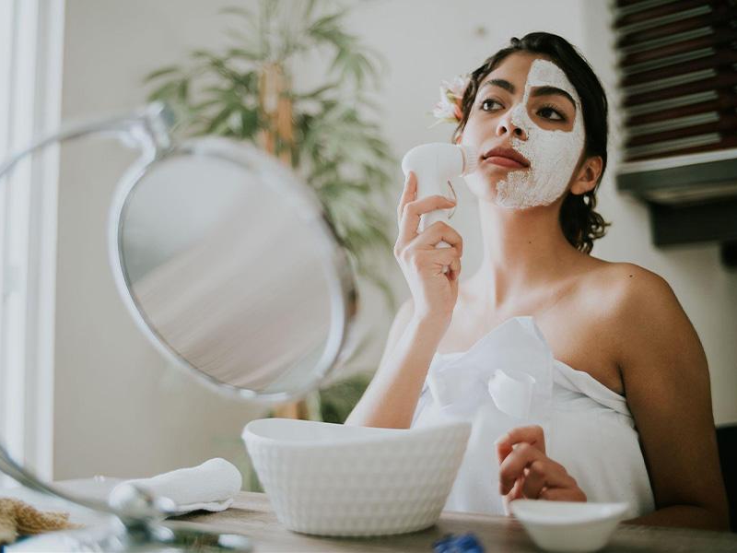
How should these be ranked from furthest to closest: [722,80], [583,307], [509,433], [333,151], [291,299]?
[333,151]
[722,80]
[583,307]
[509,433]
[291,299]

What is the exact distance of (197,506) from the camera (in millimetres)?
701

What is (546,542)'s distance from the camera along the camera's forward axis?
50cm

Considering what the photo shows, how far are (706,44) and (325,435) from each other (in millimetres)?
1392

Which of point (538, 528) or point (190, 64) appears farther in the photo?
point (190, 64)

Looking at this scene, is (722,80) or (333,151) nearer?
(722,80)

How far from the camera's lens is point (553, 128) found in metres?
1.02

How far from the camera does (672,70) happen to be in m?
1.58

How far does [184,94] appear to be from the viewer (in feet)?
5.82

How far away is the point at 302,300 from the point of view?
0.49m

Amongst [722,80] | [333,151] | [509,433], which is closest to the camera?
[509,433]

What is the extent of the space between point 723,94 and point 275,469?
1.46 meters

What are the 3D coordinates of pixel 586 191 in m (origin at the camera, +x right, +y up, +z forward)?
(0.36, 0.14, 1.11)

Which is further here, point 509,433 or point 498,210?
point 498,210

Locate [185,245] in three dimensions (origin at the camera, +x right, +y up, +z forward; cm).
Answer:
(-14, 2, 52)

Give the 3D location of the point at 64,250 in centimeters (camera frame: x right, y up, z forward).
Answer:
(-73, 6, 158)

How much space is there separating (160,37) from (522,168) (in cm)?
135

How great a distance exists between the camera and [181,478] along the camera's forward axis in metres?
0.71

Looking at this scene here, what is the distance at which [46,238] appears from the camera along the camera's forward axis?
1.56 meters

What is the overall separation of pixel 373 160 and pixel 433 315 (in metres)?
1.15

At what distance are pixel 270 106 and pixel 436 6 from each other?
56 centimetres

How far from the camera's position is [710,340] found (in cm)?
152

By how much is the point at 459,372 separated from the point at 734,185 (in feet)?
3.24
